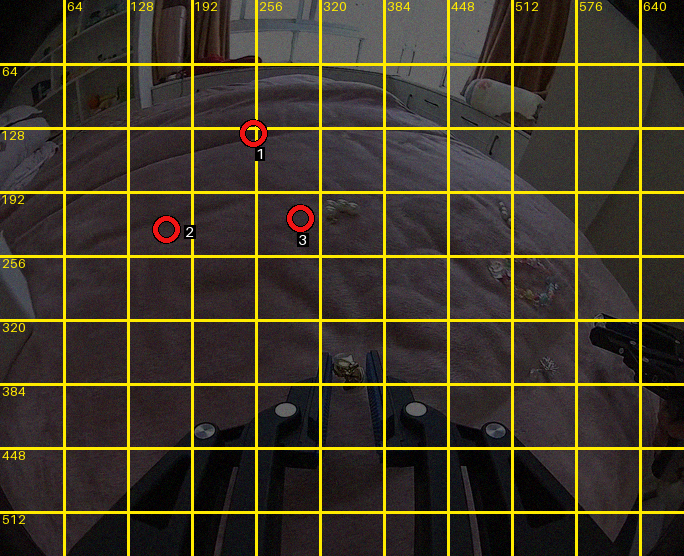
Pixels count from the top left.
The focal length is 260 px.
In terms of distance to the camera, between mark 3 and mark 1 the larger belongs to mark 1.
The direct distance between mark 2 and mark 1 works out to 271 millimeters.
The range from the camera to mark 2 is 205 millimeters.
